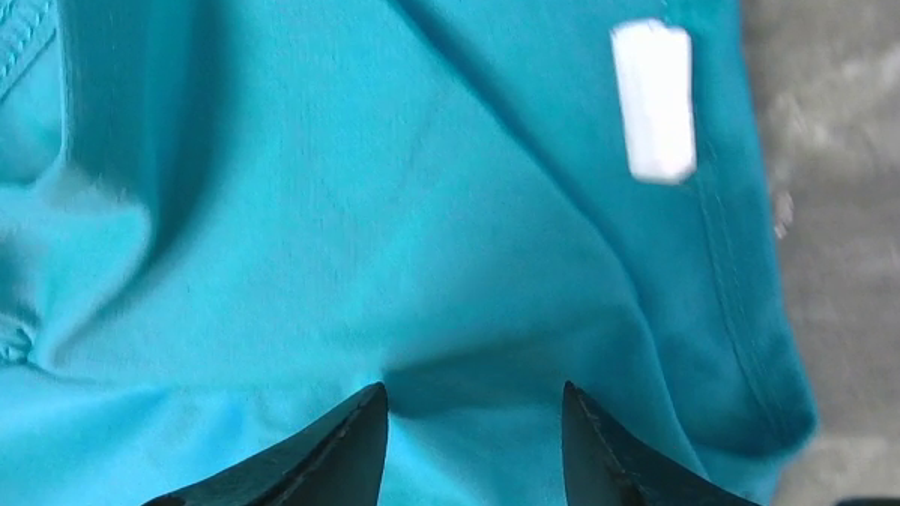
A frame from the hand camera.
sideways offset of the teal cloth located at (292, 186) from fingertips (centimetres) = left: 4
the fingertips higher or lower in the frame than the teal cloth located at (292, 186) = lower
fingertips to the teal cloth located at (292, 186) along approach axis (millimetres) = 28
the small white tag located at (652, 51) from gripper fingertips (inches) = 3
